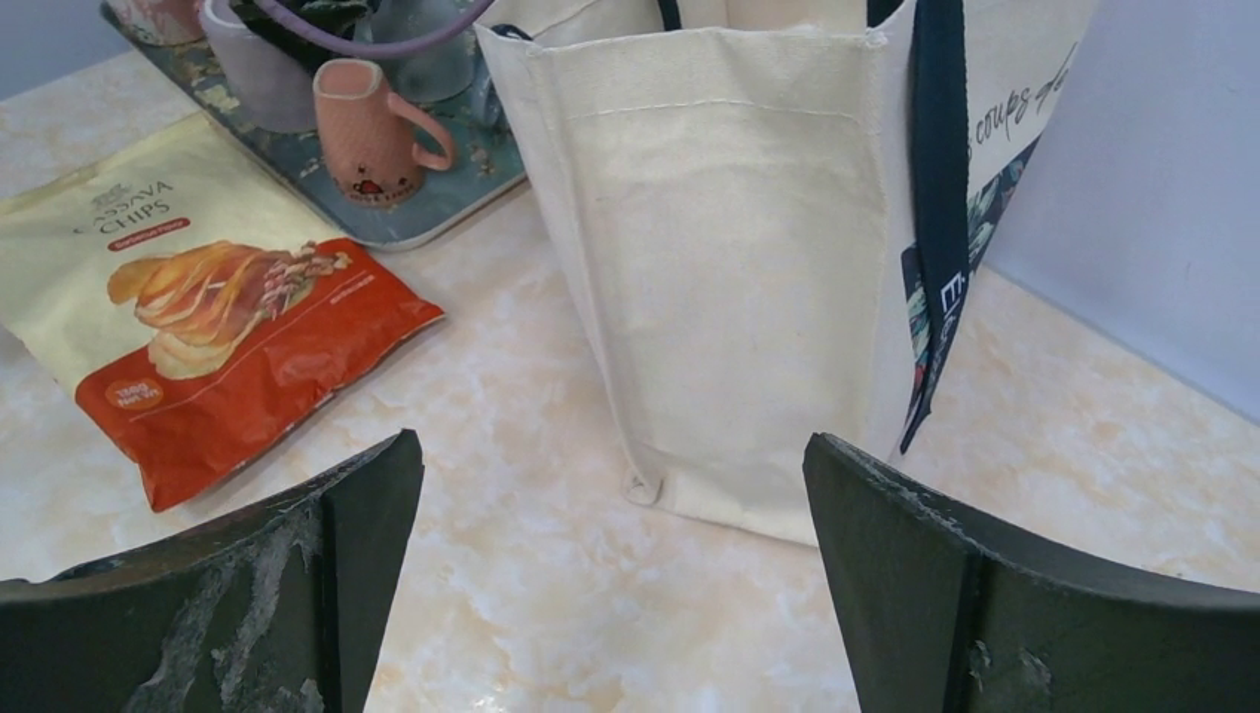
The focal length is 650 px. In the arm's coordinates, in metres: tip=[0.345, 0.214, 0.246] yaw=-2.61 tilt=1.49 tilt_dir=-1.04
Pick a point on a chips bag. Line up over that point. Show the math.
Chips bag: at (223, 312)
Where the gripper would land: (584, 656)
Gap right in the picture ~ -0.241 m
Gap up in the picture ~ 0.195 m
Picture right, in the arm's axes = (cos(yaw), sin(yaw)) = (cos(-2.61), sin(-2.61)) = (-0.862, -0.507)
Picture up, in the arm's axes = (-sin(yaw), cos(yaw)) = (0.507, -0.862)
Move = gap right * picture right + gap up * picture up = -0.241 * (-0.862, -0.507) + 0.195 * (0.507, -0.862) = (0.307, -0.046) m
Goal = tip + move = (0.345, 0.214) + (0.307, -0.046) = (0.652, 0.168) m
Length of the move = sqrt(0.307**2 + (-0.046)**2) = 0.310 m
Lined up before the move (within 0.02 m)? 0.310 >= 0.02, so no
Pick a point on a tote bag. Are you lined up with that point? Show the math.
Tote bag: at (727, 251)
Where the gripper would land: (584, 656)
Gap right in the picture ~ 0.051 m
Gap up in the picture ~ 0.129 m
Picture right, in the arm's axes = (cos(yaw), sin(yaw)) = (cos(-2.61), sin(-2.61)) = (-0.862, -0.507)
Picture up, in the arm's axes = (-sin(yaw), cos(yaw)) = (0.507, -0.862)
Move = gap right * picture right + gap up * picture up = 0.051 * (-0.862, -0.507) + 0.129 * (0.507, -0.862) = (0.021, -0.137) m
Goal = tip + move = (0.345, 0.214) + (0.021, -0.137) = (0.366, 0.077) m
Length of the move = sqrt(0.021**2 + (-0.137)**2) = 0.139 m
Lined up (within 0.02 m)? 0.139 >= 0.02, so no
